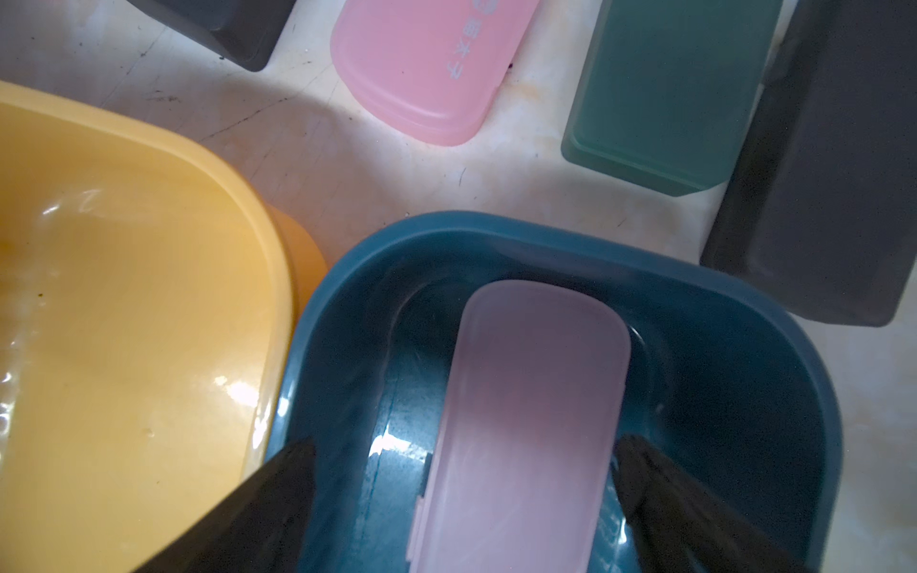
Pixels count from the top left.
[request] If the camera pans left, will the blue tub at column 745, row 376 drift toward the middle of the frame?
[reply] no
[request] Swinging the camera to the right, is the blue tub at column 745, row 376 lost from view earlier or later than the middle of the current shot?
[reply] later
